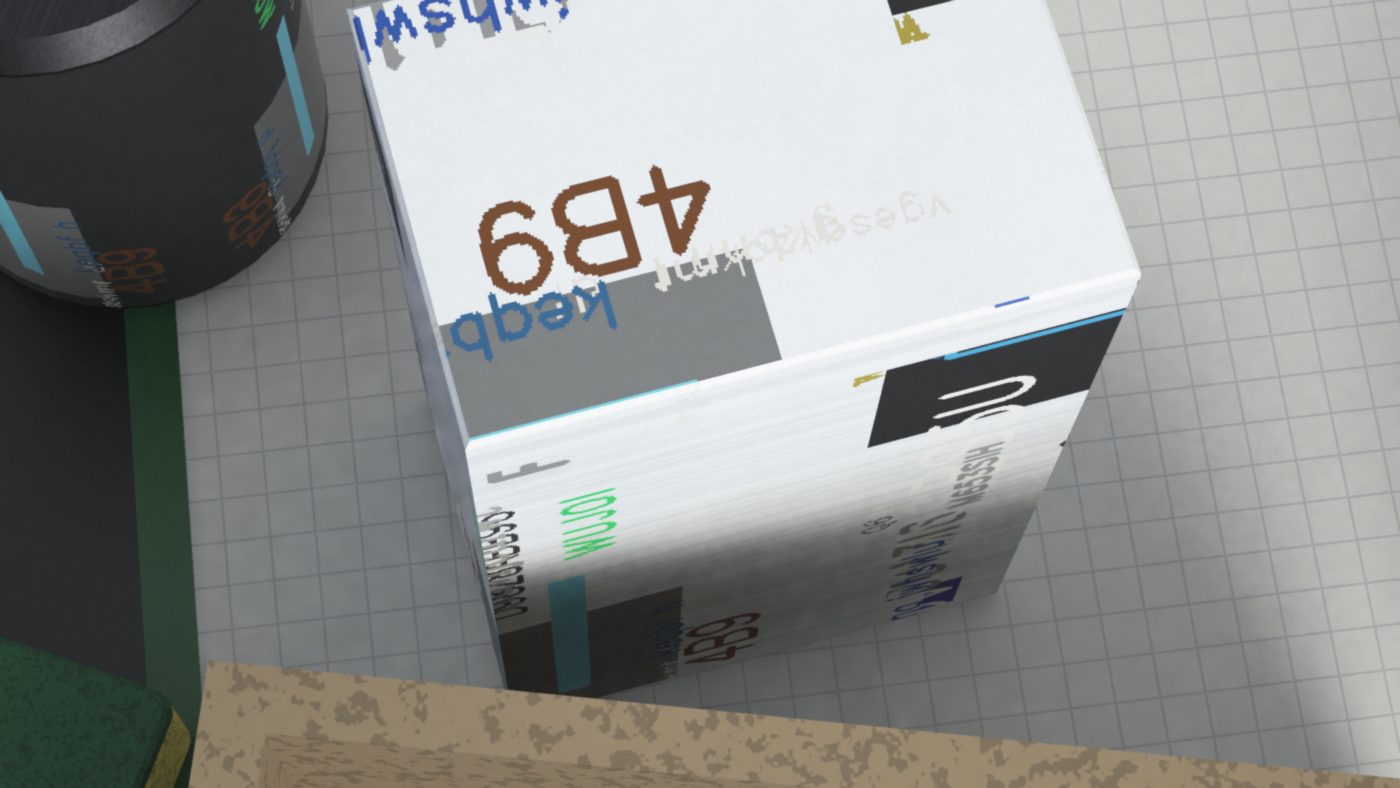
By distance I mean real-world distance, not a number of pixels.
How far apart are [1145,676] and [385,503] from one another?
0.140 m

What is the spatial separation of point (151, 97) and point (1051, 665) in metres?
0.188

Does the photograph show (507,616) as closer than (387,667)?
Yes

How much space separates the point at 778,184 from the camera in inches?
15.21

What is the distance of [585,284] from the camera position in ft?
1.251

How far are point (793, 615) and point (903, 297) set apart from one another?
0.450ft

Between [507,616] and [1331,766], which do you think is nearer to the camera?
[507,616]

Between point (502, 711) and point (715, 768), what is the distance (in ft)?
0.099

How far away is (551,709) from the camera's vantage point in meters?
0.407

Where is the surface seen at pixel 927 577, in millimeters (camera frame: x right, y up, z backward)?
(39, -31, -510)

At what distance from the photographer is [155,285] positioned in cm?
53.7

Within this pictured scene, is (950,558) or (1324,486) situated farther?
(1324,486)

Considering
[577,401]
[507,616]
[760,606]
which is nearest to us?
[577,401]

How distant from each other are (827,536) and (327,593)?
0.367 feet

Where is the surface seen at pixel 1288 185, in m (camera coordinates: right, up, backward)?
(0.111, 0.039, -0.564)

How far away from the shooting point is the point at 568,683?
1.673ft

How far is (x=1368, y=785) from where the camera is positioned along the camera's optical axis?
0.406m

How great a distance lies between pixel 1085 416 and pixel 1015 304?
170 mm

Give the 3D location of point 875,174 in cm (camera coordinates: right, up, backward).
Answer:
(2.3, 2.9, -38.7)

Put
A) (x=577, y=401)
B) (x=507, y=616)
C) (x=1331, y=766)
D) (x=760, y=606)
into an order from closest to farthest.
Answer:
1. (x=577, y=401)
2. (x=507, y=616)
3. (x=760, y=606)
4. (x=1331, y=766)

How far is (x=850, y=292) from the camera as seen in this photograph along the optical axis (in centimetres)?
38.2

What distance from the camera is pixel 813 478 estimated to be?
1.417 feet

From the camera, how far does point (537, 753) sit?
1.328ft
